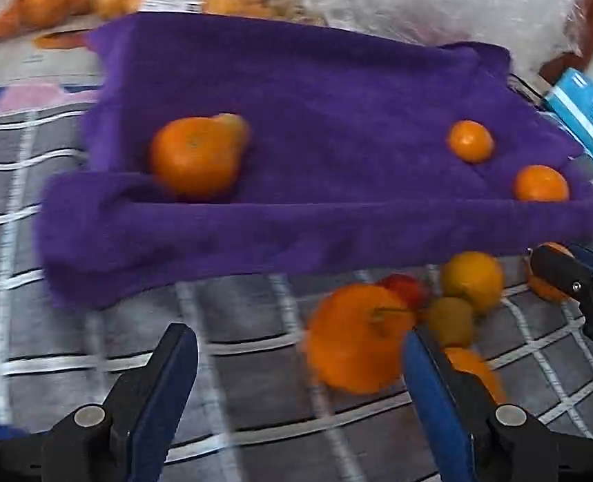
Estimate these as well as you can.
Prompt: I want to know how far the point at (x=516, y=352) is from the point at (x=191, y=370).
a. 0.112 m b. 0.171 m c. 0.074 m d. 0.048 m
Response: b.

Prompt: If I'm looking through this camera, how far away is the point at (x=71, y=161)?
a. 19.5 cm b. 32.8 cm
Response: a.

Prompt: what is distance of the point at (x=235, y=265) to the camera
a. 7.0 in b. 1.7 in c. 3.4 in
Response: a.

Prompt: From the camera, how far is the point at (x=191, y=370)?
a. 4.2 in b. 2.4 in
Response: a.

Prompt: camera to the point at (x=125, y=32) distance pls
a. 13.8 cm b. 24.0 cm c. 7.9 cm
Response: b.

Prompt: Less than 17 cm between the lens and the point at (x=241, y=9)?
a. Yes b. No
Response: b.

